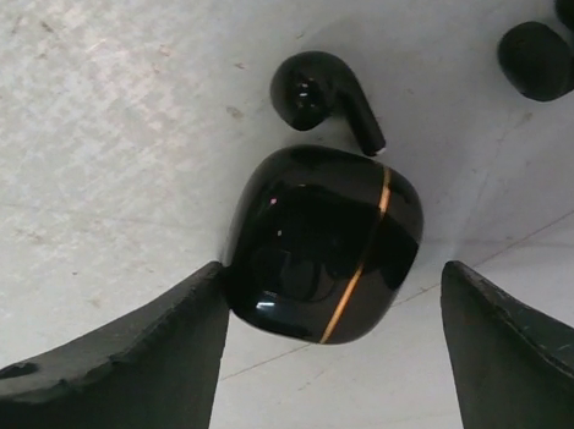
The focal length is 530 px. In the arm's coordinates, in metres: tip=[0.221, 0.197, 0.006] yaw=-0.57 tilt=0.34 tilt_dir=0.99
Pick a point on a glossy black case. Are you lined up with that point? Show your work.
Glossy black case: pixel (323, 242)
Where the gripper would land: (332, 271)
Offset right in the image ≈ -0.002 m
Offset up in the image ≈ 0.025 m
Image right, in the arm's axes = (cos(yaw), sin(yaw)) = (cos(-0.57), sin(-0.57)) = (0.842, -0.540)
Image up, in the arm's axes = (-sin(yaw), cos(yaw)) = (0.540, 0.842)
Move = offset right × image right + offset up × image up = -0.002 × (0.842, -0.540) + 0.025 × (0.540, 0.842) = (0.012, 0.022) m
Target = tip + move = (0.221, 0.197) + (0.012, 0.022) = (0.233, 0.219) m
Distance to move = √(0.012² + 0.022²) = 0.025 m
Lined up (within 0.02 m)? 0.025 ≥ 0.02, so no
